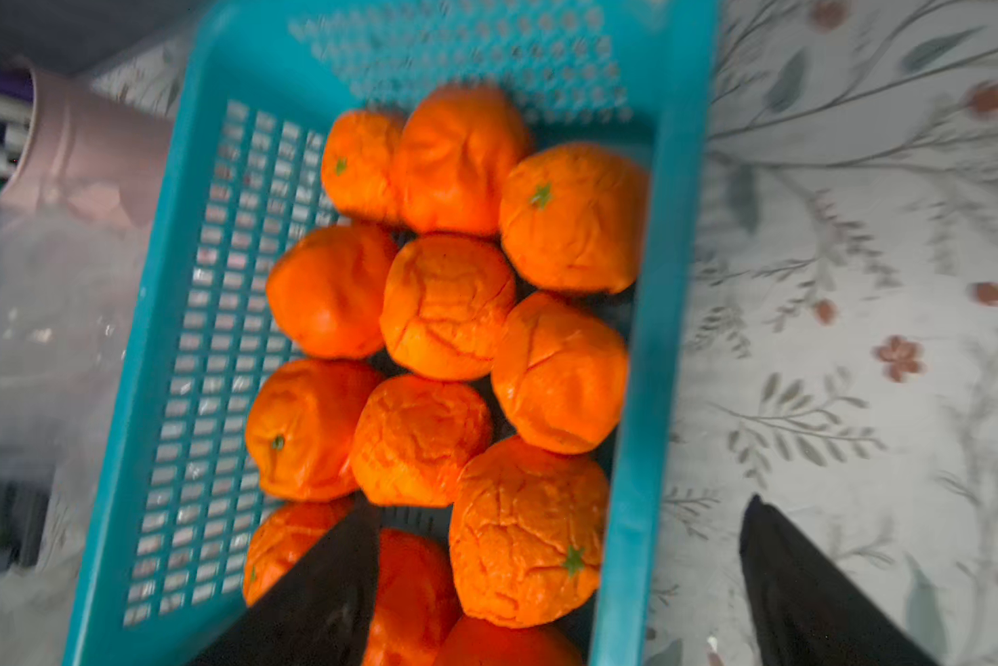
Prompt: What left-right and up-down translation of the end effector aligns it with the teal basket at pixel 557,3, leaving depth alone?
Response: left: 0.6cm / up: 9.7cm

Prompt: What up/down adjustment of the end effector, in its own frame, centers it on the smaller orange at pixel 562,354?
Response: down: 2.1cm

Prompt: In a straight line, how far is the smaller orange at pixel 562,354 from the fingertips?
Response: 9.0cm

